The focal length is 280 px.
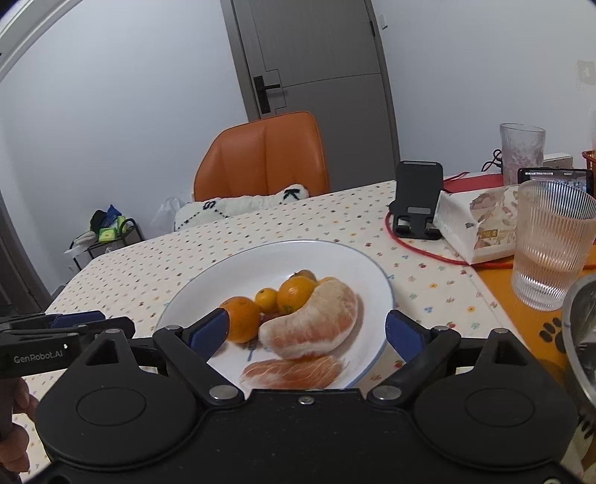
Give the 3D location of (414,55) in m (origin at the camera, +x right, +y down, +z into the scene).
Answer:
(0.517, -0.908, 1.027)

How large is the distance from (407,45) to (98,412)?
1.535m

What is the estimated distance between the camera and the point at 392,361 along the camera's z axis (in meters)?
0.188

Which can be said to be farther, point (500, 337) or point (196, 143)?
point (196, 143)

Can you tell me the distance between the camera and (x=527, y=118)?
0.534m

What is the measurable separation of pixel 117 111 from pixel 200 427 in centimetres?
203.7

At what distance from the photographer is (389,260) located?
0.298m

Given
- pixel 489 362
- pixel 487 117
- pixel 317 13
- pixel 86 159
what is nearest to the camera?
pixel 489 362

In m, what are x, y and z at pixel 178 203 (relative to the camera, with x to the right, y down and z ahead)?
(-0.775, -0.256, 1.549)

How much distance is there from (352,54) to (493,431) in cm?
178.4

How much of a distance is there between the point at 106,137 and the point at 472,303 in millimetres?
2111

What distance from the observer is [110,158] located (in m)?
1.512

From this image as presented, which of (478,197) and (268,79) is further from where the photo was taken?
(268,79)

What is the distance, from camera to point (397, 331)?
11.4 centimetres

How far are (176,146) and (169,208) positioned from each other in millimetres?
415

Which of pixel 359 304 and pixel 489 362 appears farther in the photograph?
pixel 359 304

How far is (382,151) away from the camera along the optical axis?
1666 mm

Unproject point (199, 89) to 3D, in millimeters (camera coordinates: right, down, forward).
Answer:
(-647, -943, 1400)

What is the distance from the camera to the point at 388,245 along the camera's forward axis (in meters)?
0.327

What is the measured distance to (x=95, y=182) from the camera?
1571 mm

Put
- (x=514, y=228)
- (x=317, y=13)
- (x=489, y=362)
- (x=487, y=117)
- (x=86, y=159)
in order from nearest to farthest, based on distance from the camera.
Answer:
(x=489, y=362)
(x=514, y=228)
(x=487, y=117)
(x=317, y=13)
(x=86, y=159)

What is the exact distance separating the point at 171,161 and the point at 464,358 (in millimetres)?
1870

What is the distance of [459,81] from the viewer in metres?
0.796
